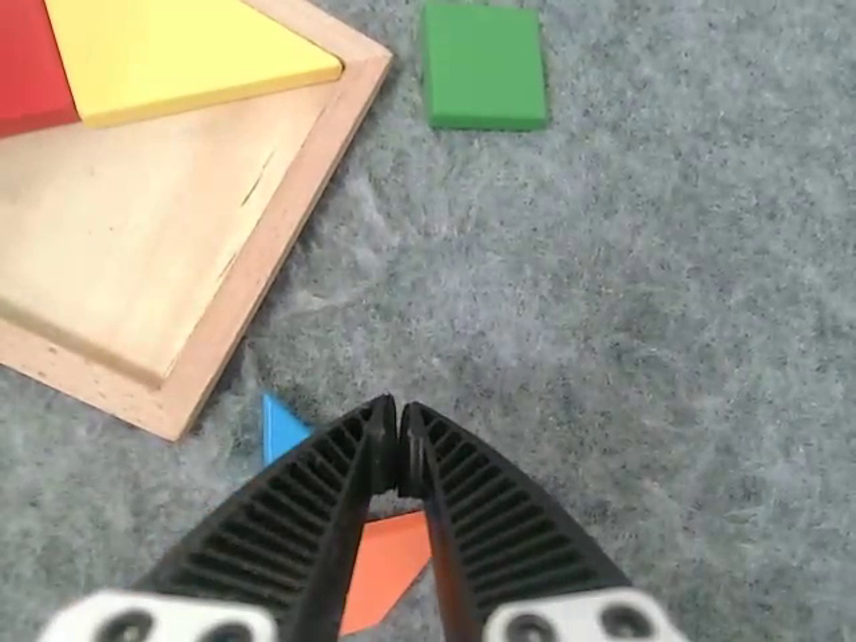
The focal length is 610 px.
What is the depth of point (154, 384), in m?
0.155
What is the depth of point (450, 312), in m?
0.178
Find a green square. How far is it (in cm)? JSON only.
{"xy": [483, 66], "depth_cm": 18.0}
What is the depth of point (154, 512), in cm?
15.5
